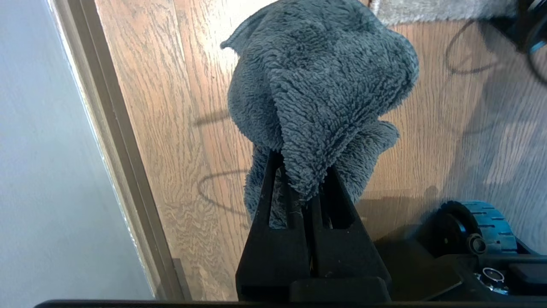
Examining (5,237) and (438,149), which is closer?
(5,237)

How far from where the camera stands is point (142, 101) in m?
0.47

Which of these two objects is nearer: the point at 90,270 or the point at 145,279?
the point at 90,270

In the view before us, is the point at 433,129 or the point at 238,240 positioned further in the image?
the point at 238,240

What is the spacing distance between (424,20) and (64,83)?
20.40 inches

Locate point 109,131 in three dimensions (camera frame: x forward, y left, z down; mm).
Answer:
(427, 256, -42)

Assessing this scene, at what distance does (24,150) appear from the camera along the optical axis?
1.031ft

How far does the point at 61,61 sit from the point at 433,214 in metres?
0.68

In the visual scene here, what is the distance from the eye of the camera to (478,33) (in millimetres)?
417

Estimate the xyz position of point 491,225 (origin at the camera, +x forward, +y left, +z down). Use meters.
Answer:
(0.431, -0.340, 0.105)

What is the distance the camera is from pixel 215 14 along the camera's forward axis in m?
0.41

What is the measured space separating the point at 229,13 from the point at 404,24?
264mm

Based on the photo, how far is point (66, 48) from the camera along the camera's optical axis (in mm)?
365

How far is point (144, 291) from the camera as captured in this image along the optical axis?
53.3 centimetres

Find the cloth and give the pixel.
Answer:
(320,90)

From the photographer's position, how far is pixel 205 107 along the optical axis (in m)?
0.47

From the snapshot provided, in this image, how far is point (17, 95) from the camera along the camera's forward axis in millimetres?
307

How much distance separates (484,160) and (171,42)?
580mm
